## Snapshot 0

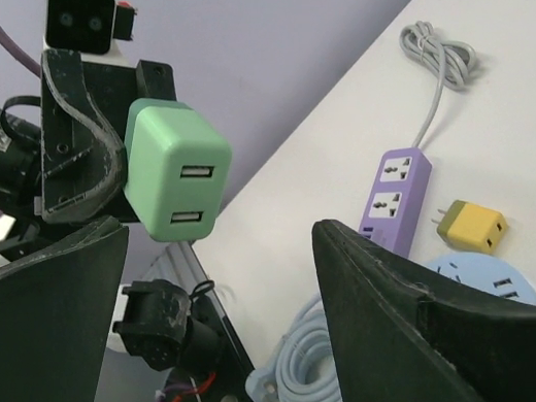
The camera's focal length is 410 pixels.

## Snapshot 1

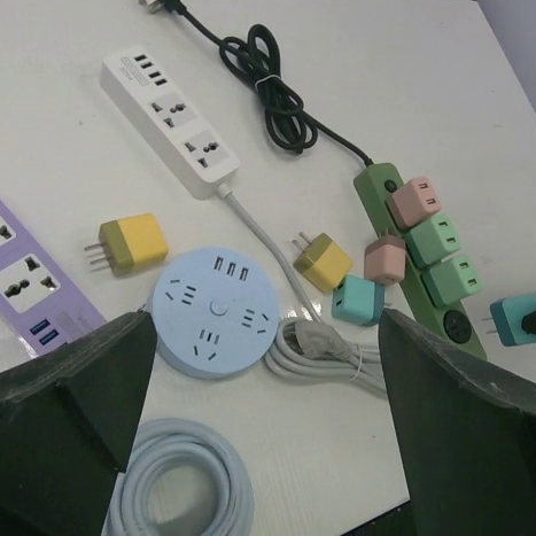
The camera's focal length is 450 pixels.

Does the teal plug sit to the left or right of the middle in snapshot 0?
left

